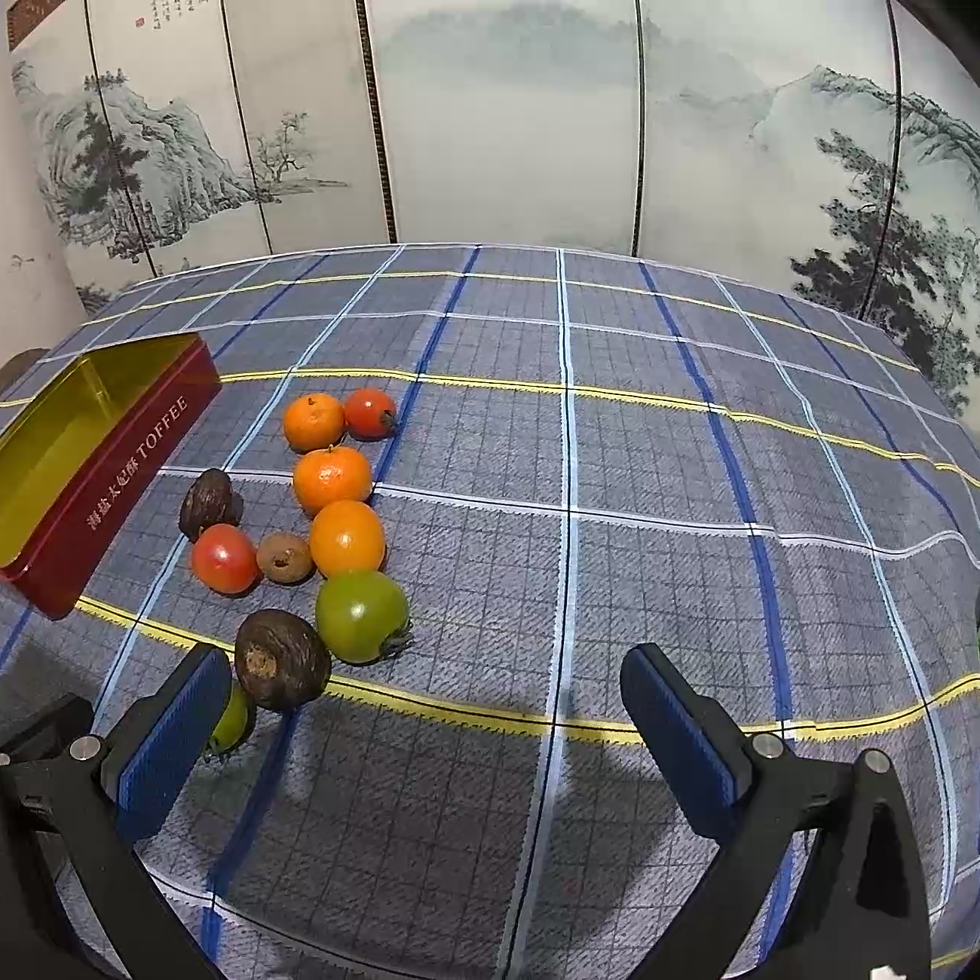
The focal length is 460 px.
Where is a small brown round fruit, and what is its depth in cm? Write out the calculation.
Position in the image: (283, 556)
Opposite edges: (285, 532), (285, 583)
Size in the image = 583 - 532 = 51 px
True size: about 2.4 cm
Distance from the camera = focal length * true size / size in the image = 460 * 2.4 / 51 = 21.6 cm
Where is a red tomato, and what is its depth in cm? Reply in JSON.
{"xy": [225, 566], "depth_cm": 19.9}
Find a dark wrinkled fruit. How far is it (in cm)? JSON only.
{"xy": [283, 661], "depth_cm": 16.5}
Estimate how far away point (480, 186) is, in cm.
73.2
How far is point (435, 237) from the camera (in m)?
0.842
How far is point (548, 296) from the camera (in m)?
0.408
